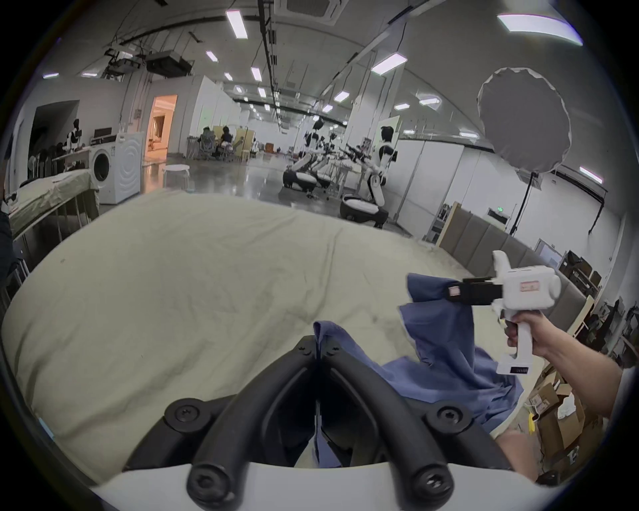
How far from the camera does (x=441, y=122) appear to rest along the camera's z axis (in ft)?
19.943

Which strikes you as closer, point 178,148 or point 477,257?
point 477,257

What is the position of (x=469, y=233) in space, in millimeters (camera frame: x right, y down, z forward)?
(1010, -154, 1015)

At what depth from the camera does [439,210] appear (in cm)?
254.2

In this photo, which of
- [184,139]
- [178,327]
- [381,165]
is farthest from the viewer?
[184,139]

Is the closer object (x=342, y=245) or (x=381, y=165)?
(x=342, y=245)

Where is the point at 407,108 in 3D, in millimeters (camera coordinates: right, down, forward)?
(4020, -6819, 6323)

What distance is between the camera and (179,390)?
0.543 feet

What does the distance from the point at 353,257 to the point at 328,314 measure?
1.050 ft

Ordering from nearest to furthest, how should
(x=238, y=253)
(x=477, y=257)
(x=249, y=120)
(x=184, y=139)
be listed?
1. (x=238, y=253)
2. (x=477, y=257)
3. (x=184, y=139)
4. (x=249, y=120)

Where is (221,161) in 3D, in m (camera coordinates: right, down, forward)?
(-3.519, -3.402, 5.614)

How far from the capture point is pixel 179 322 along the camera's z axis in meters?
0.257

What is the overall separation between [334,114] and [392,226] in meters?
6.577

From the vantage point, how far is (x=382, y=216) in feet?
8.848

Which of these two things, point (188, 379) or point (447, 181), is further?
point (447, 181)

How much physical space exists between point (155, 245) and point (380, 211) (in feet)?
8.919

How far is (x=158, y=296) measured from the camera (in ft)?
0.920

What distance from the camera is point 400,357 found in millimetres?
326

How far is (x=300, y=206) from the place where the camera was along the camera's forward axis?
9.630 ft

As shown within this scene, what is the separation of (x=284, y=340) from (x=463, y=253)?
4.233ft

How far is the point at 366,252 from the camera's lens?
757 mm

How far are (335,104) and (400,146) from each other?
16.594 ft

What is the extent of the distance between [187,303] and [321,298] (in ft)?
0.957
